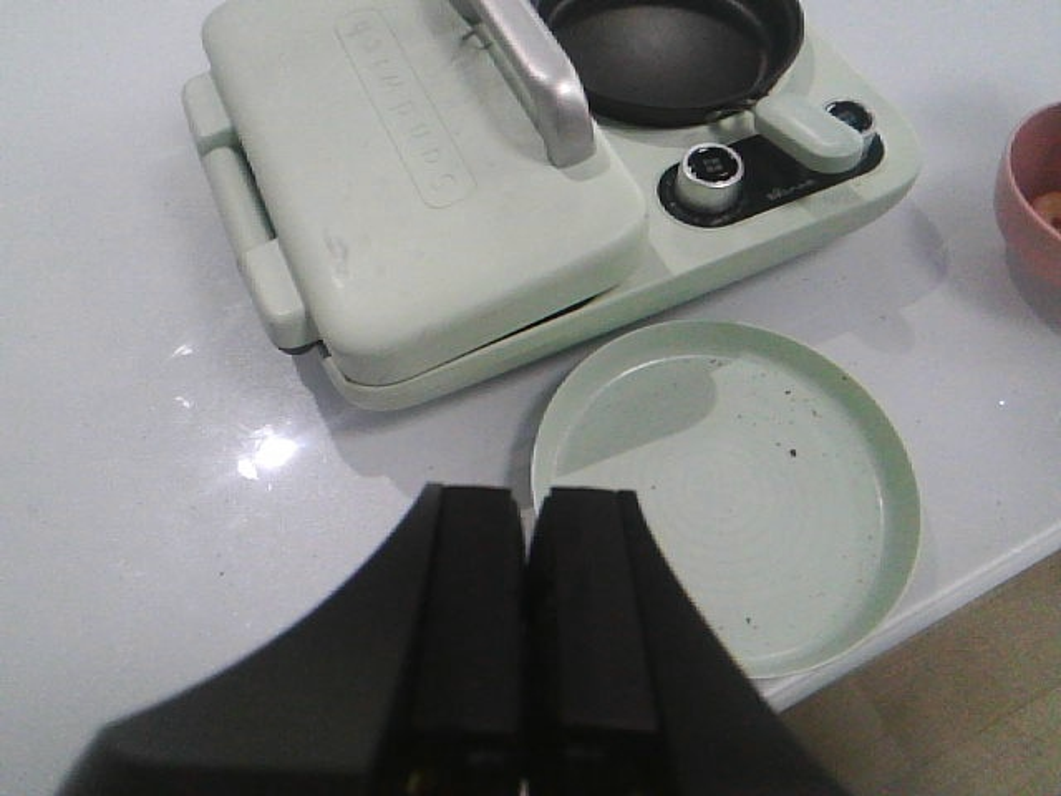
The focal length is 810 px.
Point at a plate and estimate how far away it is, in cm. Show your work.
Pixel: (768, 471)
Endpoints: (590, 357), (894, 602)
Size in the image = √((894 - 590)² + (602 - 357)²) = 390 px
True size ≈ 18.3 cm
Distance = focal length · true size / size in the image = 810 · 18.3 / 390 = 38.0 cm
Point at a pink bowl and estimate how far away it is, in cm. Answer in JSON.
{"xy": [1030, 173], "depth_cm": 48.4}
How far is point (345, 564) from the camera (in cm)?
39.6
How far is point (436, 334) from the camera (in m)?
0.363
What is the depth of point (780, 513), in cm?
40.1
